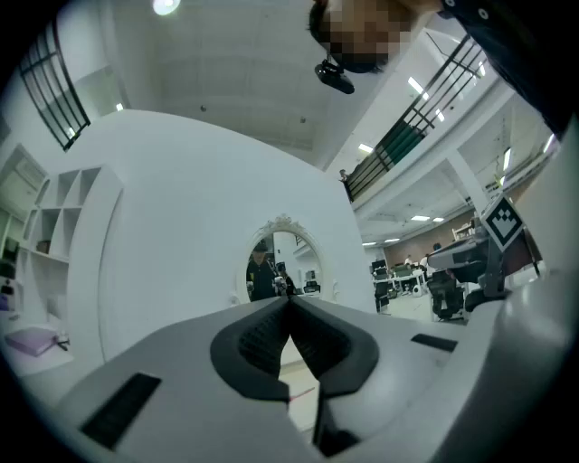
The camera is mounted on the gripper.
Estimate the distance from the camera to the spot at (299,135). In cm, please. Approx. 447 centimetres.
distance from camera to the spot at (319,131) (cm)? Approx. 441 centimetres.
how far away is the spot at (231,248) from the camera in this shot
In cm, please. Approx. 76 centimetres.
Report the depth value at the spot at (270,164). In cm, please. Approx. 110 centimetres.
